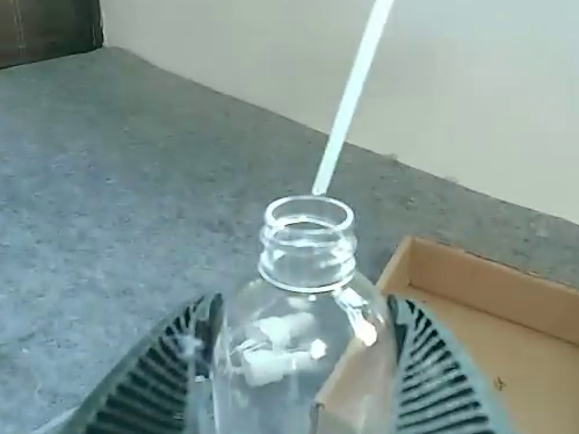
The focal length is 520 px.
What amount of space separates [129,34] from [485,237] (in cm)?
53.2

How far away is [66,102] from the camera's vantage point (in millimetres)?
582

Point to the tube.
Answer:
(359,57)

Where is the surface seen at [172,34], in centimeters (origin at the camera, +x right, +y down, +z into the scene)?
(-14.4, -22.6, 65.3)

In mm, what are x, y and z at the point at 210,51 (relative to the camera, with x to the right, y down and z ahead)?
(-93, -197, 625)

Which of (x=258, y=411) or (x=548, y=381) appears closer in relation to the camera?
(x=258, y=411)

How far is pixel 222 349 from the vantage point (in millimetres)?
109

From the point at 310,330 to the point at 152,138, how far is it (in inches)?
18.01

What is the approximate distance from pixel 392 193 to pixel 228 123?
0.203 m

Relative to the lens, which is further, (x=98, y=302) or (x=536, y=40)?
(x=536, y=40)

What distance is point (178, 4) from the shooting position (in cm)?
62.4

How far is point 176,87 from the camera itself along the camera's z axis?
63.9cm

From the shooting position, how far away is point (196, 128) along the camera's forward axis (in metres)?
0.552

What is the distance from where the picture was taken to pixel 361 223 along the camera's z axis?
1.408 feet

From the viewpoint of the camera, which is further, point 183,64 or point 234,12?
point 183,64

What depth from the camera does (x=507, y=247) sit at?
413mm

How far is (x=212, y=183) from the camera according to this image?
46.5 centimetres

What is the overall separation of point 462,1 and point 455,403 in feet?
1.348
